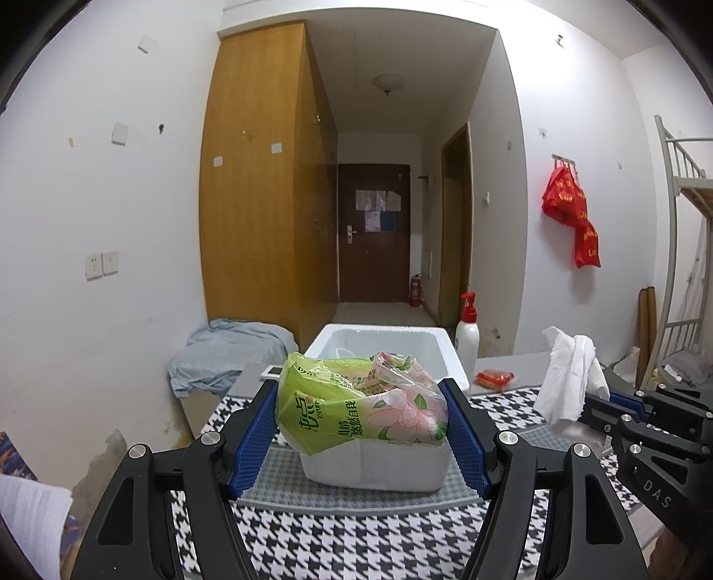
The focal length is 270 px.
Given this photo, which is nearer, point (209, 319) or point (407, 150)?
point (209, 319)

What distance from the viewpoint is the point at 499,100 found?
1.23m

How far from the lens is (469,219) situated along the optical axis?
211.0cm

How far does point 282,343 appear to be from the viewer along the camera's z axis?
1.41 meters

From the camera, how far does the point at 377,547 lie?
21.2cm

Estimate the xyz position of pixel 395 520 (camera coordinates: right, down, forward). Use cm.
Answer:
(4.3, 24.1, 24.6)

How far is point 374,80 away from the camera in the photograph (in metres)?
1.90

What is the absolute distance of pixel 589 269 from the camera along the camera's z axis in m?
1.29

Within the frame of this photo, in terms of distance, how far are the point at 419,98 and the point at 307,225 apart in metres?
2.04

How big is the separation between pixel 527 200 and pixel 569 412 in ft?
4.99

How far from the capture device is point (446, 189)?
2.62m

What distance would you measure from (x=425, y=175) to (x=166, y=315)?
3493mm

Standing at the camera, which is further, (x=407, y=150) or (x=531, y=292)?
(x=407, y=150)

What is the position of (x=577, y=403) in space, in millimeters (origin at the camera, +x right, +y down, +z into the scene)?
(130, 55, 118)

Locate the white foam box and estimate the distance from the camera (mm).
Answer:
(379,343), 404 mm

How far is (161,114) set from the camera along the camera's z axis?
799 millimetres

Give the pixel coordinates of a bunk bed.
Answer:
[682, 250]

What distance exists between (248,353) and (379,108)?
3.03m

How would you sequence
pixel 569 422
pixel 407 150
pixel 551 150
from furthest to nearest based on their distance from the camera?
pixel 407 150, pixel 551 150, pixel 569 422
